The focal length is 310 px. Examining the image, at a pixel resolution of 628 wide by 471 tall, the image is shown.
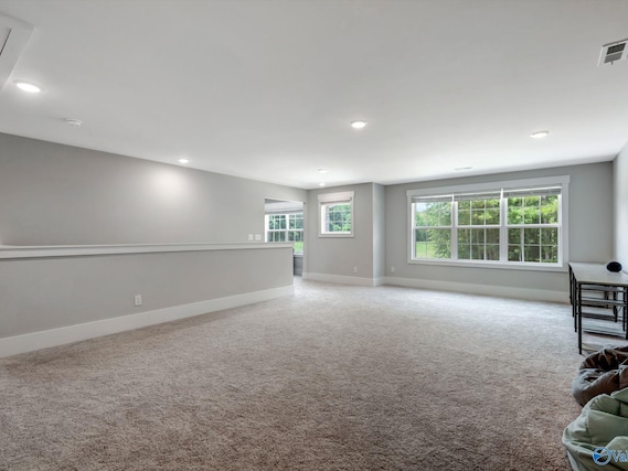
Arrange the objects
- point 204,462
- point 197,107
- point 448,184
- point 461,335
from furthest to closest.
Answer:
1. point 448,184
2. point 461,335
3. point 197,107
4. point 204,462

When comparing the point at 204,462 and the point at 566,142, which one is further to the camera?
the point at 566,142

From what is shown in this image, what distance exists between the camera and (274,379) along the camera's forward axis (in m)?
2.47

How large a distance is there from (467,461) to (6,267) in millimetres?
4015

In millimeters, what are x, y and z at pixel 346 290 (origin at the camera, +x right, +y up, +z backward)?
(652, -1138, -6495)

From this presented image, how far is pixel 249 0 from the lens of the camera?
5.26ft

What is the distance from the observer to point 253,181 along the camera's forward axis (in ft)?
22.0

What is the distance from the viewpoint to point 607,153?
15.4 feet

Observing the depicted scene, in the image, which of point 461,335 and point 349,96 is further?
point 461,335

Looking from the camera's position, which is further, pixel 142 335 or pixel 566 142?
pixel 566 142

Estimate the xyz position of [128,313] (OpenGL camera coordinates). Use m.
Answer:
(-2.26, -0.95, -3.76)

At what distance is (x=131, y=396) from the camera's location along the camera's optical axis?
2196 mm

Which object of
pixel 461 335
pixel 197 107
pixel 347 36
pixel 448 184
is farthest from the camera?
pixel 448 184

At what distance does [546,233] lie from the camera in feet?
18.6

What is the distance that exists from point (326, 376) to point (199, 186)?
437cm

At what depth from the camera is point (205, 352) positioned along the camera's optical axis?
3034 mm

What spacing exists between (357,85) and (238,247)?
10.7 feet

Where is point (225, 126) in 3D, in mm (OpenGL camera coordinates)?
(-1005, 1239, -3527)

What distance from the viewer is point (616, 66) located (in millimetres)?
2281

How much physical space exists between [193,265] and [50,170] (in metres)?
2.15

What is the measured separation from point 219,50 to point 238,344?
2.66 meters

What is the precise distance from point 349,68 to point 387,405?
237 centimetres

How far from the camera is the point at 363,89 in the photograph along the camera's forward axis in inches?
103
